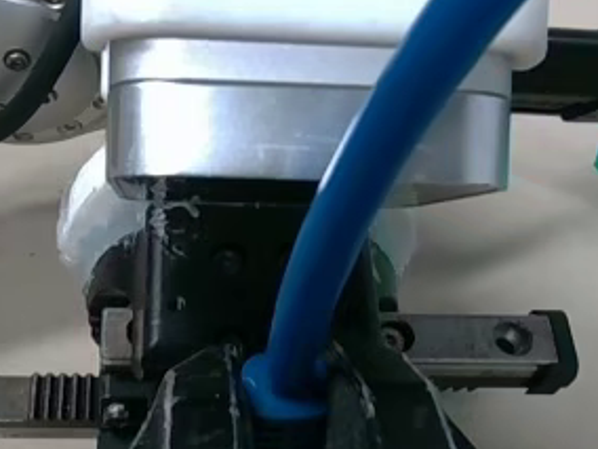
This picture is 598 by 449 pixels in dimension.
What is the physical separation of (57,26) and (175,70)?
3.04 inches

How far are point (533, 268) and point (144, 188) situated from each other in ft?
0.465

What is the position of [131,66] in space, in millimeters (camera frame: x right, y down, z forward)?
(-19, -18, 95)

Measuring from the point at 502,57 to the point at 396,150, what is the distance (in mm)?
37

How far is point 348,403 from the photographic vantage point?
7.9 cm

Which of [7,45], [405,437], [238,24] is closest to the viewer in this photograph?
[405,437]

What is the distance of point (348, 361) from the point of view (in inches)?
3.30

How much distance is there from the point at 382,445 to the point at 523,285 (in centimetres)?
15.5

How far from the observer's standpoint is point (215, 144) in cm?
9.6

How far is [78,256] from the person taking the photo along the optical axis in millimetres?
142

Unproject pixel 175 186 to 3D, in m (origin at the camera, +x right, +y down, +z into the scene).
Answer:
(-0.016, -0.005, 0.106)

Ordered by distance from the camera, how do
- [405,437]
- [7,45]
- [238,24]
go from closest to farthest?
[405,437] < [238,24] < [7,45]

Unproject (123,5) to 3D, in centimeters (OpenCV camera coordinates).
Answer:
(-2.0, -2.4, 9.2)

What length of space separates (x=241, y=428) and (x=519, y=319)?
0.089m

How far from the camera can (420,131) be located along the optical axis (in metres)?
0.067

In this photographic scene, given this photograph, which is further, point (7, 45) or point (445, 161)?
point (7, 45)

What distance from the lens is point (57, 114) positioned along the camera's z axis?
0.595ft

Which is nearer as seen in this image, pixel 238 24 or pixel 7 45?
pixel 238 24

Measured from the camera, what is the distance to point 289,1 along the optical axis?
9.3 centimetres

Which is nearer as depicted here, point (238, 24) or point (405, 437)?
point (405, 437)

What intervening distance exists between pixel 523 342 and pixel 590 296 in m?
0.073

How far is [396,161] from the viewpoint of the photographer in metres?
0.068

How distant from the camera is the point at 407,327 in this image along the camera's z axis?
0.141m
